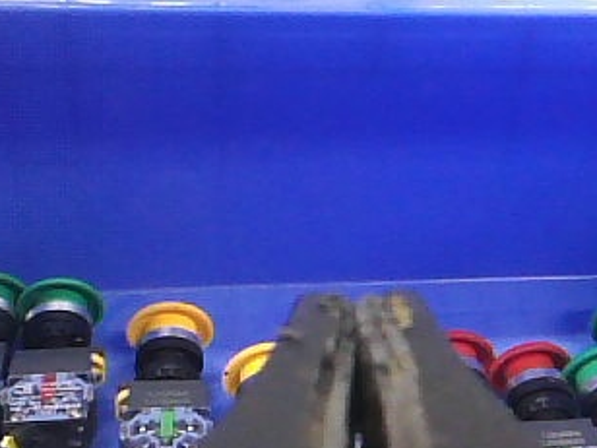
<question>How far away from the viewer does the spot at (223, 210) sit in meters? Roughly is fine.</question>
<answer>0.46 meters</answer>
<question>what depth is the spot at (400, 103) at
I need it in meters. Roughly is fine.</question>
<answer>0.43 meters</answer>
<question>Could you estimate how far the spot at (392, 210) is from the camera in meters? Roughly is fine.</question>
<answer>0.47 meters</answer>
<question>How much distance separates the camera from the spot at (588, 194) in meters? Roughly is fine.</question>
<answer>0.48 meters</answer>
